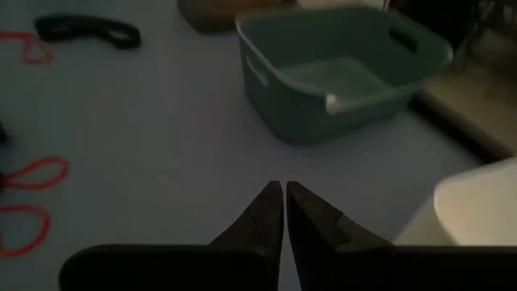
State whether the teal basket at (339, 81) appears left or right of the gripper. Reply in plain English.
=> Right, that's it.
Along the approach axis only, how far from the fingertips to the teal basket at (339, 81)? Give it in mm. Reply in plain English.
=> Roughly 263 mm.
